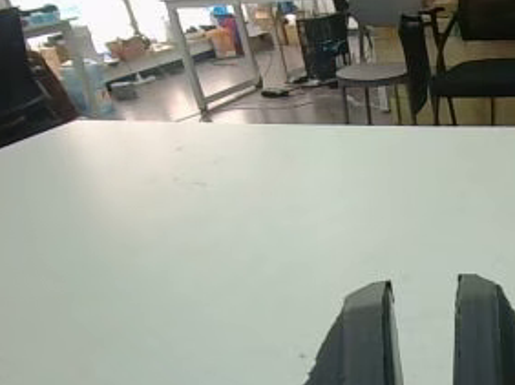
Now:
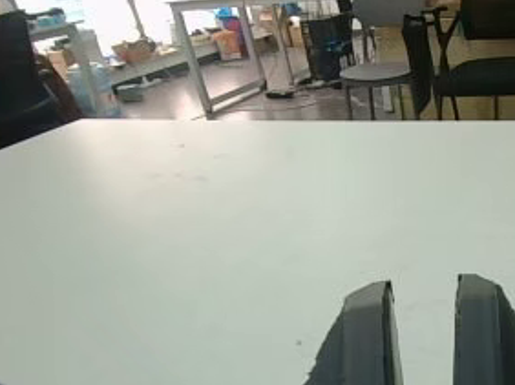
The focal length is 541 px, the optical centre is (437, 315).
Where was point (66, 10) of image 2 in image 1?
[60, 6]
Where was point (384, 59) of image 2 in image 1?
[380, 59]
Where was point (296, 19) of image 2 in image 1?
[292, 17]
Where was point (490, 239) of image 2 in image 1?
[493, 250]
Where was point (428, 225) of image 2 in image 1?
[431, 234]
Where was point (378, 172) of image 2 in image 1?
[380, 179]
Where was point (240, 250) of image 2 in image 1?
[242, 259]
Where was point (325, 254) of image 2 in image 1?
[329, 263]
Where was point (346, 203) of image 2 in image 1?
[348, 210]
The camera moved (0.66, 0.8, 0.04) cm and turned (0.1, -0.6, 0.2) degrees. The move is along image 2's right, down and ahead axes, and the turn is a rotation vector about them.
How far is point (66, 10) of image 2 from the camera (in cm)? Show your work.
Match in image 1: (60, 6)
Lens distortion: small
With the camera's turn undone = (60, 6) rotated by (-0.1, 0.6, -0.2) degrees = (68, 11)
Shift in x = 68 − 66 = 2 px, too small to triangulate
Depth by eye ≈ 365.8 cm
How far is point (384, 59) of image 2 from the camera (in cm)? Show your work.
Match in image 1: (380, 59)
Lens distortion: small
With the camera's turn undone = (380, 59) rotated by (-0.1, 0.6, -0.2) degrees = (385, 61)
Shift in y = 61 − 59 = 2 px, too small to triangulate
Depth by eye ≈ 275.9 cm
